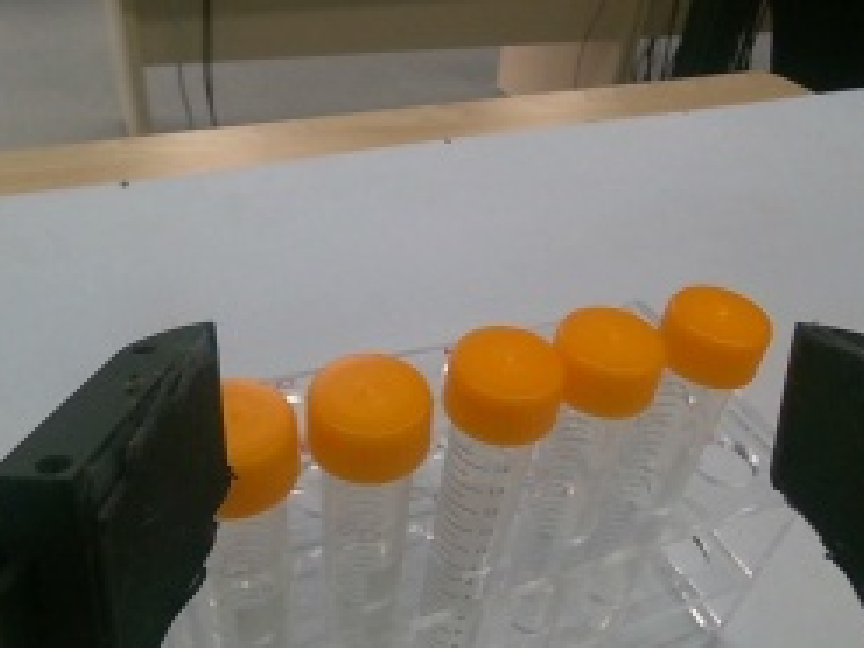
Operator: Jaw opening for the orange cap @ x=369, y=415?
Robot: ~0.8 inches
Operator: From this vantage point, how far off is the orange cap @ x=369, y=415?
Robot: ~4.8 inches
